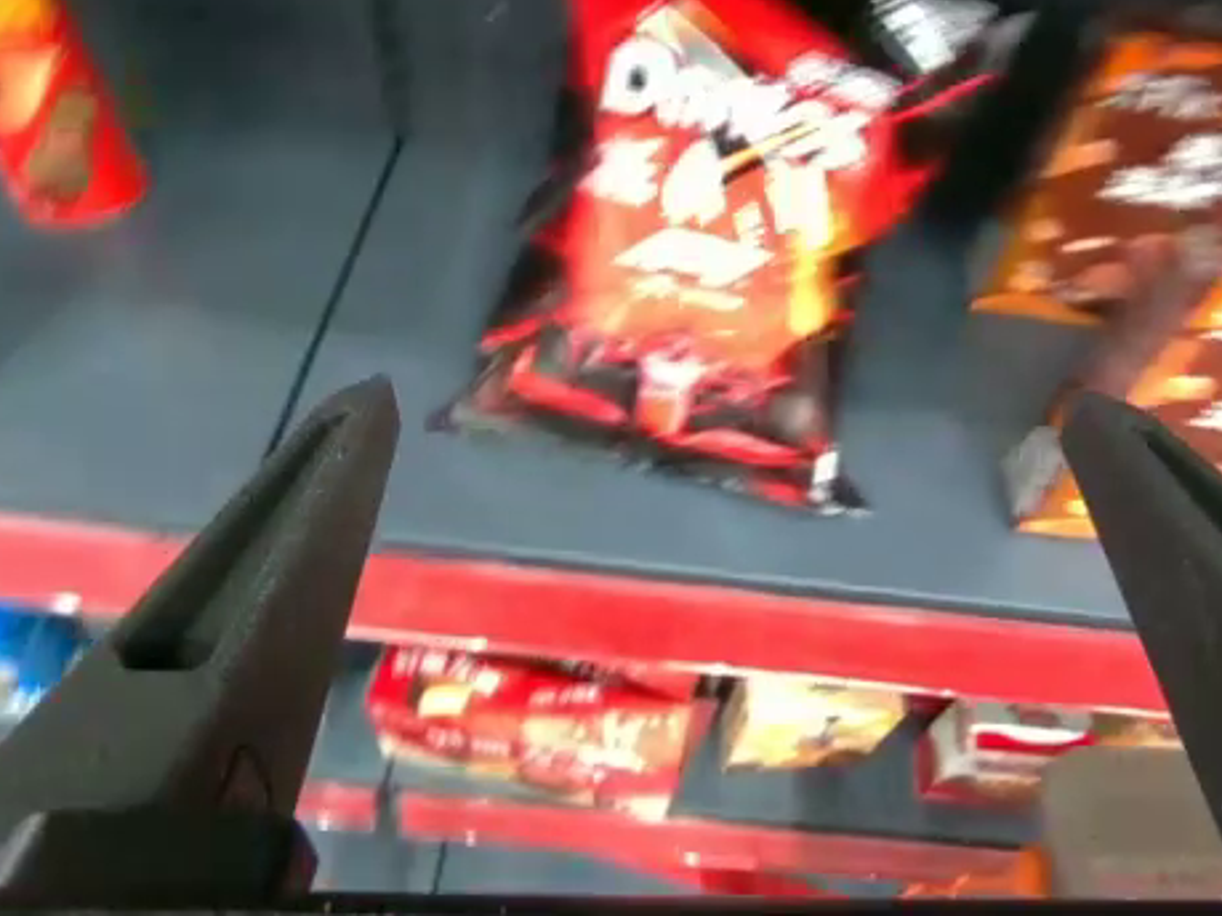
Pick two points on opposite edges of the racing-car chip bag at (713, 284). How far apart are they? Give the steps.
Real size ≈ 18.8 cm
Edge pixels: (664, 470), (788, 7)
Size in pixels = √((788 − 664)² + (470 − 7)²) = 479 px
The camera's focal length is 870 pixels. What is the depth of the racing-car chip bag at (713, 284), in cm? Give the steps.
Depth = focal length × real size ÷ size in pixels = 870 × 18.8 ÷ 479 = 34.1 cm
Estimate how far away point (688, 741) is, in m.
0.636
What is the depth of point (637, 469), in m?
0.407
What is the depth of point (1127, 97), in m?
0.386
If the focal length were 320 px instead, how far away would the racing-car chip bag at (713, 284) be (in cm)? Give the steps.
Depth = focal length × real size ÷ size in pixels = 320 × 18.8 ÷ 479 = 12.6 cm
